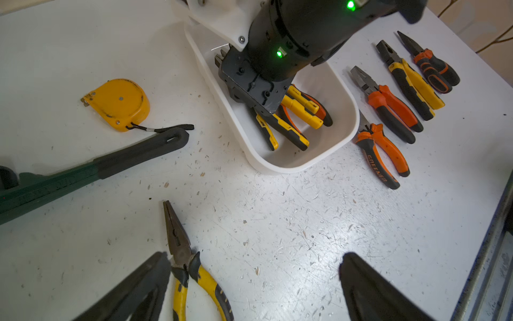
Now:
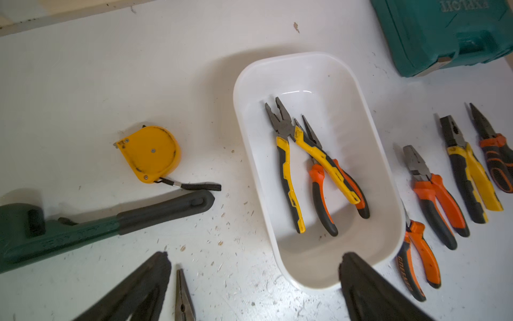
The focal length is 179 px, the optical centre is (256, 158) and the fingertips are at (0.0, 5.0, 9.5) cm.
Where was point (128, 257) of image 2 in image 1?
[112, 201]
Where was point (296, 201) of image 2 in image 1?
[264, 123]
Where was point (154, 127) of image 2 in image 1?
[119, 79]
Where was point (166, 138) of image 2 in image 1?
[131, 87]
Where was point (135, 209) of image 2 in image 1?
[110, 153]
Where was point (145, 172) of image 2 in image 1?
[115, 117]
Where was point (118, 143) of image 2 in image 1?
[85, 96]
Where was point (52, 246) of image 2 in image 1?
[29, 199]
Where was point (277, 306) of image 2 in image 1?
[268, 220]
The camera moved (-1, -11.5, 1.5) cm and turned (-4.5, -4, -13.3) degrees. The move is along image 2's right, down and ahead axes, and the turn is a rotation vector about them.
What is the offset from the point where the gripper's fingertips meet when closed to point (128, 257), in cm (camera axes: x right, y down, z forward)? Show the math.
Same point in image 1: (112, 201)
Lens distortion: small
Without the rotation = (112, 201) rotated by (4.5, 4, 13.3) degrees = (129, 154)
Shift in y = 154 - 257 = -103 px
Pixels from centre = 154 - 158 = -4 px
Depth = (focal length * move down - pixels from centre * move ahead) / shift = (179 * (-11.5) - (-4) * 1.5) / (-103) = (-2058.5 - (-6)) / (-103) = -2052.5 / (-103) = 19.9 cm
Right of the camera ≈ -14.2 cm
Down from the camera ≈ 10.3 cm
From the fingertips = (right, down, depth) - fingertips = (-14.2, 10.3, 19.9) - (0.0, 5.0, 9.5) = (-14.2, 5.3, 10.4) cm
If I closed now, would that point be between the fingertips? no
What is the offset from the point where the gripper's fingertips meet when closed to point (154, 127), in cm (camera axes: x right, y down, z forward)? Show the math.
Same point in image 1: (119, 79)
Lens distortion: small
Without the rotation = (119, 79) rotated by (4.5, 4, 13.3) degrees = (155, 37)
Shift in y = 37 - 127 = -90 px
Pixels from centre = 37 - 158 = -121 px
Depth = (focal length * move down - pixels from centre * move ahead) / shift = (179 * (-11.5) - (-121) * 1.5) / (-90) = (-2058.5 - (-181.5)) / (-90) = -1877 / (-90) = 20.9 cm
Right of the camera ≈ -11.8 cm
Down from the camera ≈ -3.4 cm
From the fingertips = (right, down, depth) - fingertips = (-11.8, -3.4, 20.9) - (0.0, 5.0, 9.5) = (-11.8, -8.4, 11.4) cm
If I closed now, would that point be between the fingertips? no
